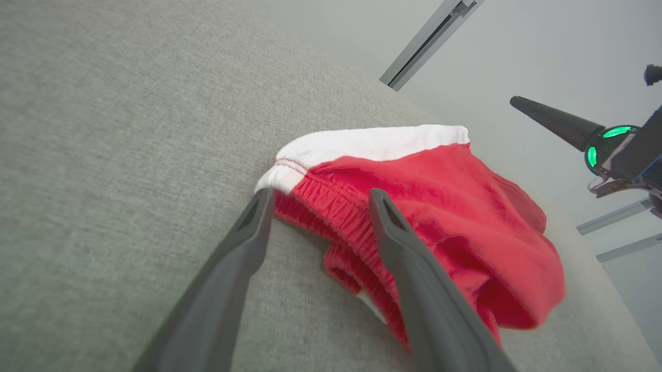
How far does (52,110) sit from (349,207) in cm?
13.2

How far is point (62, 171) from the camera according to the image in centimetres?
9.0

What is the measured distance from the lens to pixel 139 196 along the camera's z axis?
9.9 centimetres

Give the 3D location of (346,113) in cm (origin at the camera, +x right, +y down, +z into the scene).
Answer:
(1.3, -5.5, 21.2)

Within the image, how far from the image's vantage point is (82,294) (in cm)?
7.7

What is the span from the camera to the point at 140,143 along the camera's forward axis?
4.33 inches

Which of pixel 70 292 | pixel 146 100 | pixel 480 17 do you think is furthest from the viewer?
pixel 480 17

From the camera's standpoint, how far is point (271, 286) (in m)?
0.108

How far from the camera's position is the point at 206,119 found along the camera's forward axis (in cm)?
13.5

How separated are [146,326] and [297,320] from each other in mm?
55

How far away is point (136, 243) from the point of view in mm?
91

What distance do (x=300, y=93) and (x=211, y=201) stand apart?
0.116 m

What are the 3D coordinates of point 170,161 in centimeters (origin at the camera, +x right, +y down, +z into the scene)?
(-7.2, -0.8, 11.3)

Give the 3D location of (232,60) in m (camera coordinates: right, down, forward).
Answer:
(-0.069, -0.084, 0.175)

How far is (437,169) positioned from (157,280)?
19.3 centimetres

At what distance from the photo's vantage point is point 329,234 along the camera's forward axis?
0.122 meters

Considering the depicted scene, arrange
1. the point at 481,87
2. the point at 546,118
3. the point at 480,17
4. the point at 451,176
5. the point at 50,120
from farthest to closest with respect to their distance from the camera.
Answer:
the point at 481,87 > the point at 480,17 > the point at 546,118 > the point at 451,176 > the point at 50,120

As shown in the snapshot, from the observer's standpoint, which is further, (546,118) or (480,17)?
(480,17)

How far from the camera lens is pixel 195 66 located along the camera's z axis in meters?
0.152

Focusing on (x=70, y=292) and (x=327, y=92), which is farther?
(x=327, y=92)

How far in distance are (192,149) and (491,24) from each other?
2.186 feet

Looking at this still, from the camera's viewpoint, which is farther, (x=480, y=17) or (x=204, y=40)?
(x=480, y=17)
